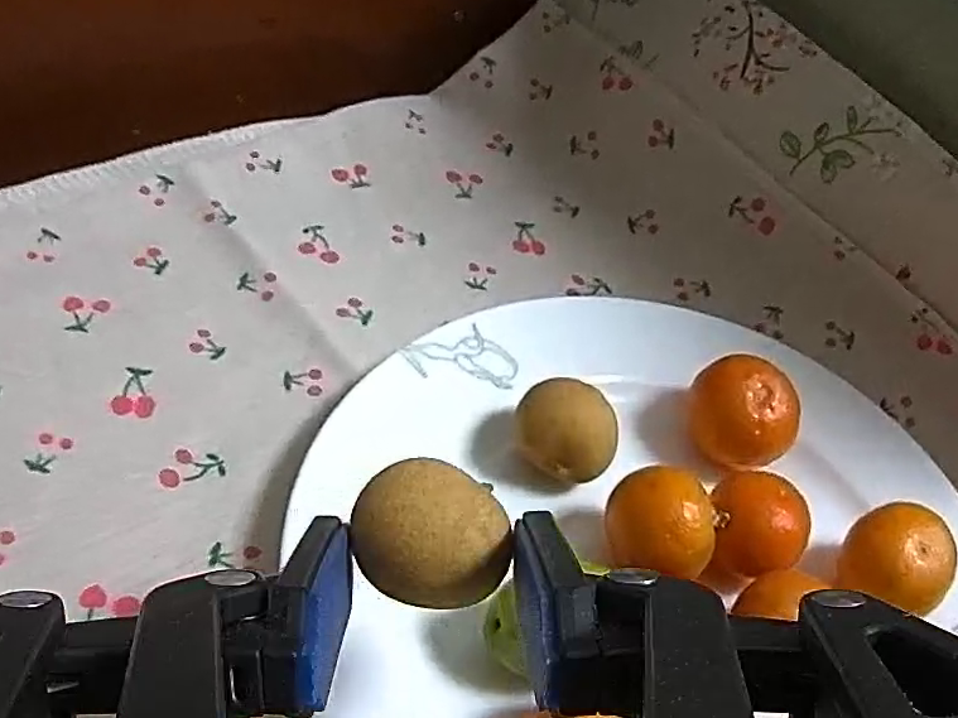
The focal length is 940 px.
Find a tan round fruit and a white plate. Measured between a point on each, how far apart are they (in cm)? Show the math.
Tan round fruit: pixel (434, 540), depth ≈ 14.7 cm
White plate: pixel (420, 711), depth ≈ 19.5 cm
Difference in the image plane ≈ 5.2 cm
Depth difference = 19.5 − 14.7 = 4.8 cm
Total distance = √(difference in the image plane² + depth difference²) = √(5.2² + 4.8²) = 7.1 cm
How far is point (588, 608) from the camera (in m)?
0.115
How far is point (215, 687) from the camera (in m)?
0.081
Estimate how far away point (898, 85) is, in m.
0.296
